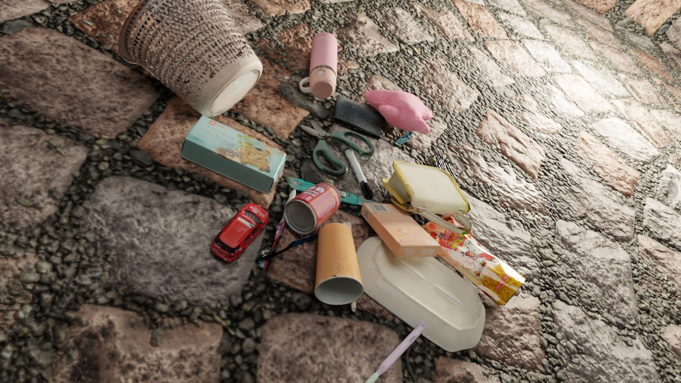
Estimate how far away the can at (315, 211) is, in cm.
86.4
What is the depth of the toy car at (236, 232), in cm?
79.5
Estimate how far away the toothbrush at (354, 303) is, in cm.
85.0
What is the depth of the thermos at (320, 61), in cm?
117.1
